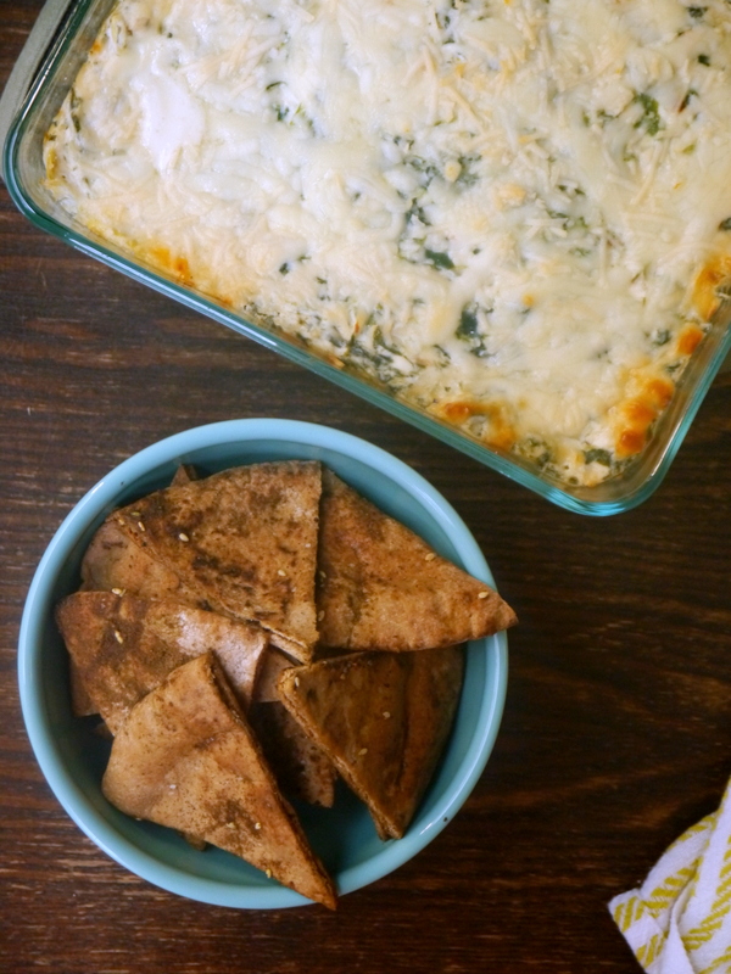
In this image, the depth of the toasted pita bread wedge at (x=210, y=778) is roughly 47.6 cm.
The estimated depth of the teal ceramic bowl from the camera is 50.1 cm.
The real-world distance between the toasted pita bread wedge at (x=210, y=778) and the teal ceramic bowl at (x=325, y=828) is approximately 4.9 cm.
